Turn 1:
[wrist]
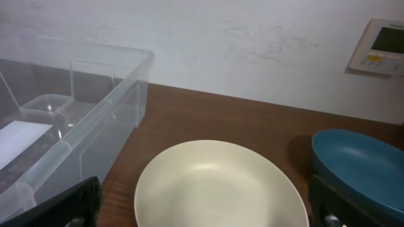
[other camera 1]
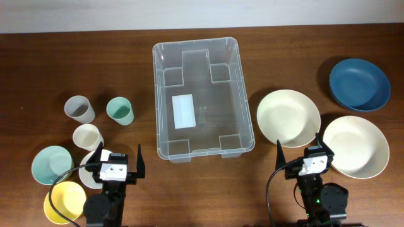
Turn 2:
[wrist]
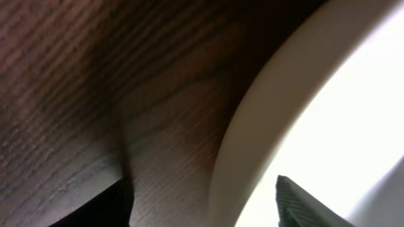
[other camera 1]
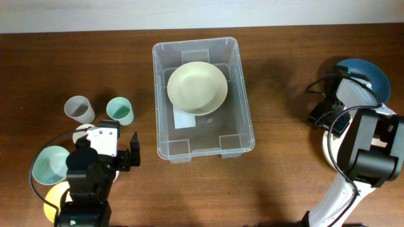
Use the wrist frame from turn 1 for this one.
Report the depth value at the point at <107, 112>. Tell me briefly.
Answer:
About 22.3 centimeters.
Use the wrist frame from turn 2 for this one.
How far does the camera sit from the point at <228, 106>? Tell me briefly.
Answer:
I'd say 9.2 centimeters.
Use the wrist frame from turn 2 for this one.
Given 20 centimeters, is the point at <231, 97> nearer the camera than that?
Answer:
yep
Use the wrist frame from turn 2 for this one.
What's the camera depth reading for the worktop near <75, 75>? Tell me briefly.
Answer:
I'd say 7.0 centimeters.
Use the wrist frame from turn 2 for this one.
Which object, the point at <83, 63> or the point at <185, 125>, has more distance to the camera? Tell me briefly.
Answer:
The farther one is the point at <185, 125>.
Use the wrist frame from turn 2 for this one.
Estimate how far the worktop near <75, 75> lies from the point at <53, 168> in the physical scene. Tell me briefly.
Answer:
Roughly 4.2 centimeters in a straight line.
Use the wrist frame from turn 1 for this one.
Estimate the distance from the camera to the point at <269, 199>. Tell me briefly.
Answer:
Maybe 29.1 centimeters.
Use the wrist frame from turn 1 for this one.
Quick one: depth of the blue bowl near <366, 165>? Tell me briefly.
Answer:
Looks like 39.5 centimeters.
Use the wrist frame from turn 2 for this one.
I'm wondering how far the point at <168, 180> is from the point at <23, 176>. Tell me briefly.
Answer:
Straight line: 5.9 centimeters.
